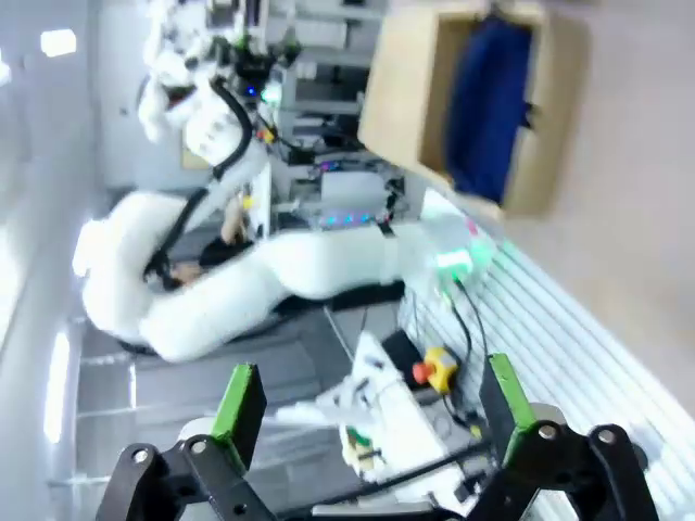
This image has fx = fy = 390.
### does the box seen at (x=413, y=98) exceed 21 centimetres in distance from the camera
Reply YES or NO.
YES.

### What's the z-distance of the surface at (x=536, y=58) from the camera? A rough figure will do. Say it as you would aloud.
Thirty-two centimetres.

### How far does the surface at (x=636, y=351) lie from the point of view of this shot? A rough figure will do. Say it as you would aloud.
Thirty-three centimetres.

